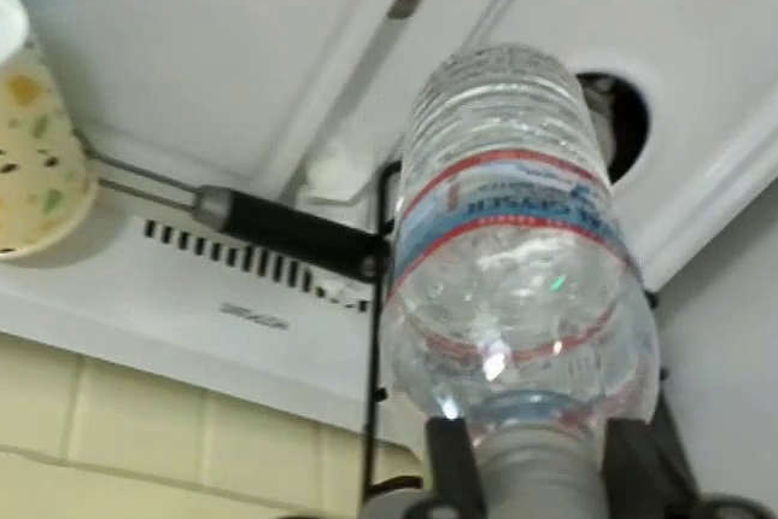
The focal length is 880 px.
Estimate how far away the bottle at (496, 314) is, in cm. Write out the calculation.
True size ≈ 5.9 cm
Opposite edges: (383, 350), (638, 270)
Size in the image = sqrt((638 - 383)^2 + (350 - 270)^2) = 267 px
Depth = focal length * true size / size in the image = 880 * 5.9 / 267 = 19.4 cm
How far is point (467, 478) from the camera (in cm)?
14.1
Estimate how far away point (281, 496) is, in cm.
57.0
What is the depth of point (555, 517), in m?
0.161
